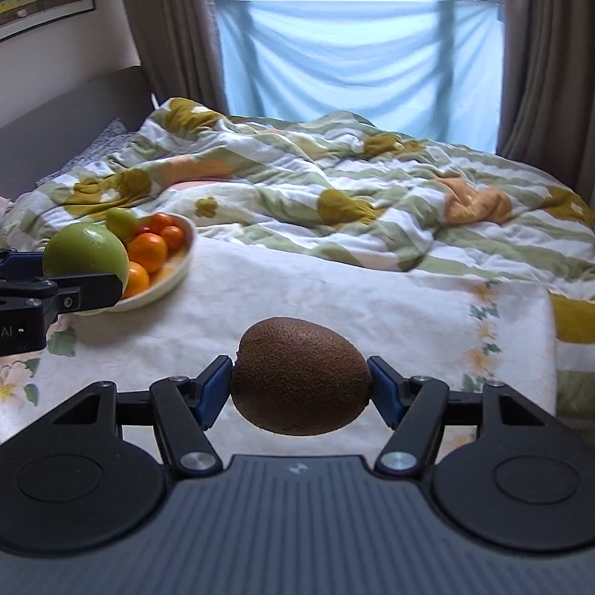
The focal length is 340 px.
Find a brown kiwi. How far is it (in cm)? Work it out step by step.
Position in the image: (298, 379)
Endpoints: (235, 364), (368, 394)
Apparent span = sqrt((368 - 235)^2 + (394 - 364)^2) = 136 px
True span ≈ 5.1 cm
Depth = focal length * true span / apparent span = 340 * 5.1 / 136 = 12.7 cm
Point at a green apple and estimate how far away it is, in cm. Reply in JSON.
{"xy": [82, 248], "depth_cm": 16.3}
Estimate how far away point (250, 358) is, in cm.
12.4
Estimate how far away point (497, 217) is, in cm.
74.4
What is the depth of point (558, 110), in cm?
84.4
